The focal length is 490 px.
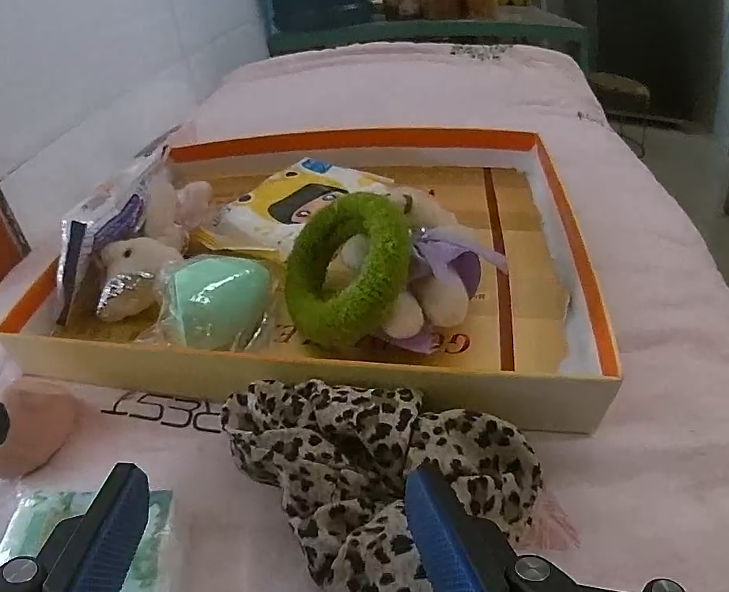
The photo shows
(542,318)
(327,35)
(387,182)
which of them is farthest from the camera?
(327,35)

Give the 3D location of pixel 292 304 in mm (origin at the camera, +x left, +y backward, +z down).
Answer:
(33, -222, 4)

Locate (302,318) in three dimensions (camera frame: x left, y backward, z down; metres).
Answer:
(0.027, -0.213, 0.010)

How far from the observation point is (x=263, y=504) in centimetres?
16.5

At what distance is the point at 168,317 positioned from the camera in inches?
8.15

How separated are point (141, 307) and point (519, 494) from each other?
19.6 cm

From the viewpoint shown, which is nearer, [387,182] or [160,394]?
[160,394]

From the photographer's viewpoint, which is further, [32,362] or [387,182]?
[387,182]

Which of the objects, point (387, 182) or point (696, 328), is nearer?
point (696, 328)

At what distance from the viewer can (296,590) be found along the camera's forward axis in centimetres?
13.8

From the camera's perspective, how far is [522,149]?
33.3cm

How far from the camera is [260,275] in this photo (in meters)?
0.225

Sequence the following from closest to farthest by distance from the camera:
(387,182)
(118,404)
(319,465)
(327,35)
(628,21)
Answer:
(319,465) → (118,404) → (387,182) → (327,35) → (628,21)

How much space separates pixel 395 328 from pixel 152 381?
0.365 feet

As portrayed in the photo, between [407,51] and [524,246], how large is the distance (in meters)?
0.507

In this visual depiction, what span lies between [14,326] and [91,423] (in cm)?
8.4

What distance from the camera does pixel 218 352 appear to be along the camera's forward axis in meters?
0.182

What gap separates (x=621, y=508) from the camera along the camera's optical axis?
151 mm

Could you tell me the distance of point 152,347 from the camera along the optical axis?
0.189m

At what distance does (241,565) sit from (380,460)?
0.203 ft

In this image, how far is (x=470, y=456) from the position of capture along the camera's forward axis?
0.149 meters

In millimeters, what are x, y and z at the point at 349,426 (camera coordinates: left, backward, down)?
(4, -152, 41)

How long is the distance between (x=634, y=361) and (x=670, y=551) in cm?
9.2
